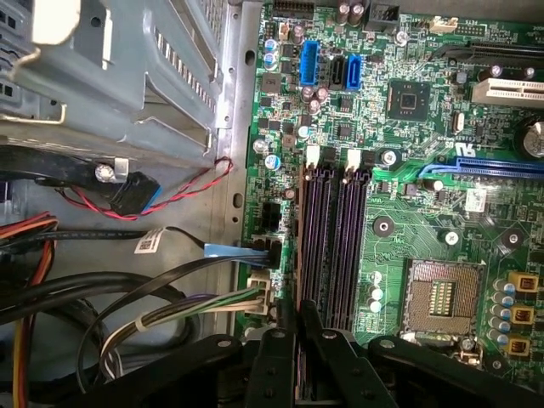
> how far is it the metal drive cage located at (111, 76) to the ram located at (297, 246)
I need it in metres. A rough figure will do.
0.13 metres.
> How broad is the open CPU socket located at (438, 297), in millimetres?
43 millimetres.
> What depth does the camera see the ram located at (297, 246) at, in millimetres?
184 millimetres.
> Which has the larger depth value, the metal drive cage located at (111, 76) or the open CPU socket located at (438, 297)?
The open CPU socket.
